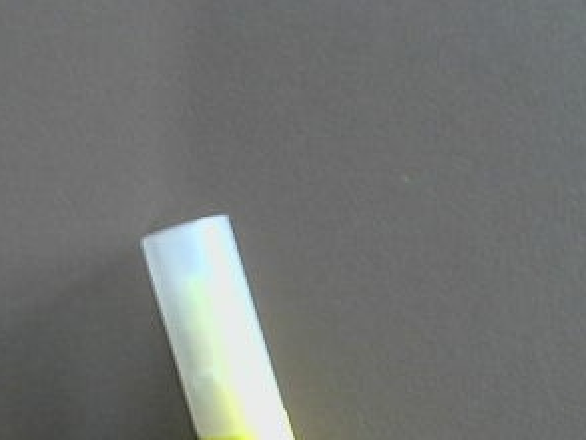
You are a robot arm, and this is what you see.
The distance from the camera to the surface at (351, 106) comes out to 16.7 centimeters.
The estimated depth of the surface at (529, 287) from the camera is 16.8 centimeters.
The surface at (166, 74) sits 16.4 centimeters from the camera.
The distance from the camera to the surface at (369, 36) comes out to 16.8 centimeters.
